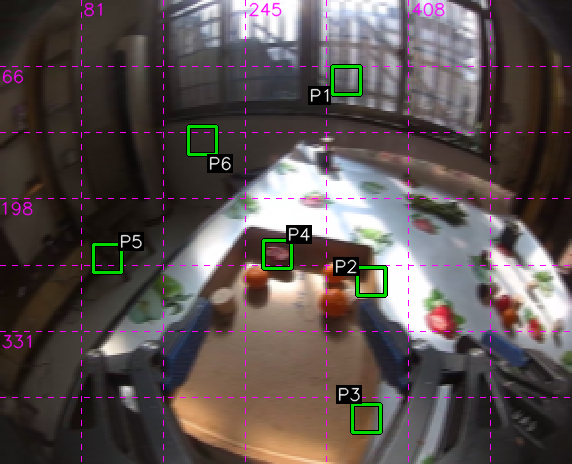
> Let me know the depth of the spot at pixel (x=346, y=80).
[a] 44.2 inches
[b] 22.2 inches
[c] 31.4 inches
[a] 44.2 inches
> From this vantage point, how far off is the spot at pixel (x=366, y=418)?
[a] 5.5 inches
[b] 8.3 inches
[a] 5.5 inches
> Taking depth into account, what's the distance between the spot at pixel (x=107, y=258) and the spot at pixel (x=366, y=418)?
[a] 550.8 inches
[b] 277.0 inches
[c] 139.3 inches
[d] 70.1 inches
[d] 70.1 inches
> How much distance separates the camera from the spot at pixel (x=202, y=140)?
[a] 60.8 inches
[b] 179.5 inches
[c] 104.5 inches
[a] 60.8 inches
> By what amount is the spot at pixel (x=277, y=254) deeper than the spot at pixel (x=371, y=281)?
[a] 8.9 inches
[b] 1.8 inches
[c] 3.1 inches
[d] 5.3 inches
[b] 1.8 inches
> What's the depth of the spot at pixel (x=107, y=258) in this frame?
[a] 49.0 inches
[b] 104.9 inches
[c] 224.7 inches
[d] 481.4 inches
[a] 49.0 inches
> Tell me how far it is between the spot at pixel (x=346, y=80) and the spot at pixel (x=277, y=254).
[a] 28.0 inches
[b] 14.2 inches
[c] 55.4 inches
[c] 55.4 inches
